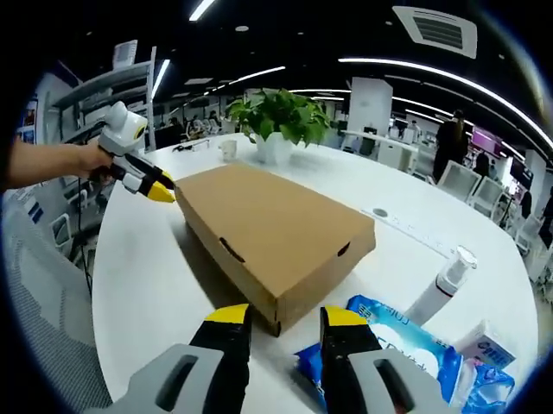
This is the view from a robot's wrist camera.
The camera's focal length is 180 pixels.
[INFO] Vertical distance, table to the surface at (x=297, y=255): 97mm
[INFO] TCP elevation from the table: 80mm
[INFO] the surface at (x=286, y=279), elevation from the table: 97mm
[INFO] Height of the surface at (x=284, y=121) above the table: 169mm
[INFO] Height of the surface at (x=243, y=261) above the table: 96mm
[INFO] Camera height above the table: 196mm
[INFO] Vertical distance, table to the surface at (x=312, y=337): 0mm
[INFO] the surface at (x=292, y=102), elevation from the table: 241mm
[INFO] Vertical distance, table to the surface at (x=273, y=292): 97mm
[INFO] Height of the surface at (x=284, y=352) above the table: 0mm
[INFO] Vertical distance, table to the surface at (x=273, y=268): 97mm
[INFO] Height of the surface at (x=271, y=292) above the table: 97mm
